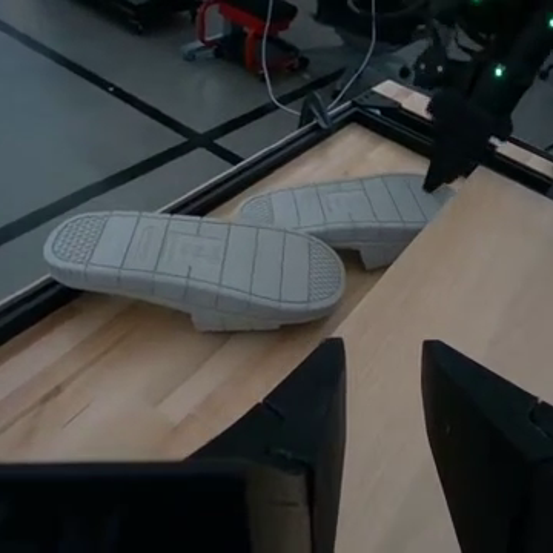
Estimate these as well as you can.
The longest side of the light grey slide near (248, 275) is approximately 25 centimetres.
